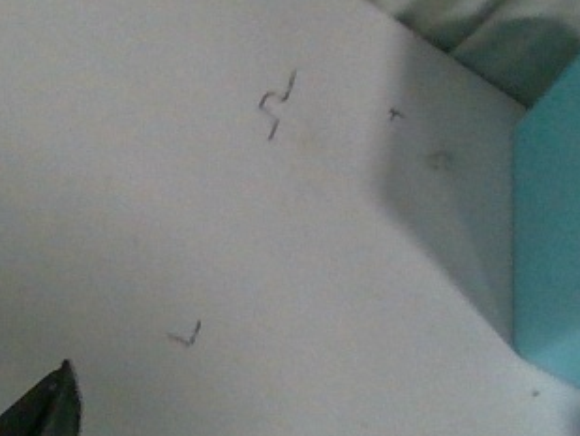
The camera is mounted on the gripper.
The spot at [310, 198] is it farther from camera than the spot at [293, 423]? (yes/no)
yes

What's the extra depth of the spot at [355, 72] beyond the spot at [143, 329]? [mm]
190

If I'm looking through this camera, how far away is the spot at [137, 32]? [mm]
453

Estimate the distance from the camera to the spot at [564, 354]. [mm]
449

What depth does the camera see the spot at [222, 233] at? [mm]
402

